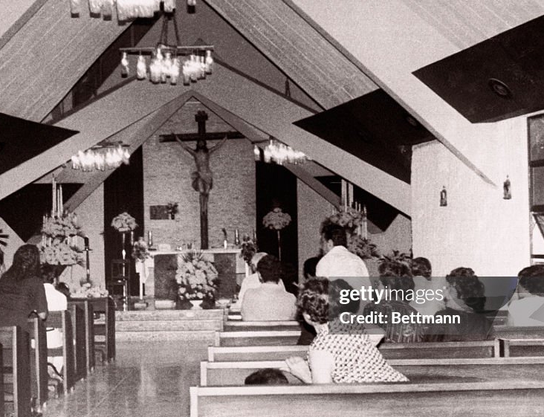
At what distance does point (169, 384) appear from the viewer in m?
8.30

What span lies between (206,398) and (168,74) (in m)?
7.03

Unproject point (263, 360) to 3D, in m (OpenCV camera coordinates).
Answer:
(-0.05, 0.82, 4.98)

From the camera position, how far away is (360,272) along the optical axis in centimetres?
714

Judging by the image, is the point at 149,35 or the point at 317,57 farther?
the point at 149,35

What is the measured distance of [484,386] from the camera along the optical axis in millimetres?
3681

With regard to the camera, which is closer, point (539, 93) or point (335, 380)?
point (335, 380)

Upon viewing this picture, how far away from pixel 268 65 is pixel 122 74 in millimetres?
3274

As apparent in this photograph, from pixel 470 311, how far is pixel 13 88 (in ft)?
24.0

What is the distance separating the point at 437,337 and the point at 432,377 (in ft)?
2.06

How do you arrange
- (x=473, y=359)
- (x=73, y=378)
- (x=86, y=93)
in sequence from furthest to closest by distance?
1. (x=86, y=93)
2. (x=73, y=378)
3. (x=473, y=359)

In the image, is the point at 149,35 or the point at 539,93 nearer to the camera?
the point at 539,93

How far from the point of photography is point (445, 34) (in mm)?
8807

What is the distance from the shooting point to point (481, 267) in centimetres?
1000

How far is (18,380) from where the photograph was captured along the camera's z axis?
250 inches

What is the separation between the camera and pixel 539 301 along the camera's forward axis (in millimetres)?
5835

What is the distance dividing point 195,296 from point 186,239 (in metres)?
6.45

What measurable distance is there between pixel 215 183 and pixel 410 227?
5.48m

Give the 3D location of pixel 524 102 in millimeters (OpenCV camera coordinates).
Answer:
(2344, -987, 8563)

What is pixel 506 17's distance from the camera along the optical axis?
24.9ft

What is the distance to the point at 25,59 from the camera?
35.0ft

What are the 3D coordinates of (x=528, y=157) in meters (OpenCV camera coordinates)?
(2.58, -0.51, 9.28)

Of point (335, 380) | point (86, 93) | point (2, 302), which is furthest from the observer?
point (86, 93)
